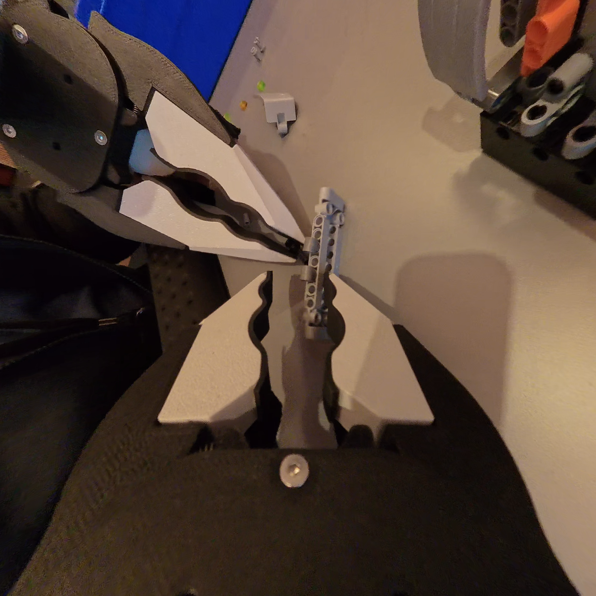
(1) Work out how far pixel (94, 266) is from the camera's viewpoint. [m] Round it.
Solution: That's 0.27 metres.
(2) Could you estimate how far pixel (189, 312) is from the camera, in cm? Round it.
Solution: The camera is 22 centimetres from pixel (189, 312).
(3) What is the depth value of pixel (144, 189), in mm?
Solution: It's 135 millimetres away.
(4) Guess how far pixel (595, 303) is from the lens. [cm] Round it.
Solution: Around 9 centimetres.
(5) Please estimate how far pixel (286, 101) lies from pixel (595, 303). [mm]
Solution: Around 215 millimetres, point to point.
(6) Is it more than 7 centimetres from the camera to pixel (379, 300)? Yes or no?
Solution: yes
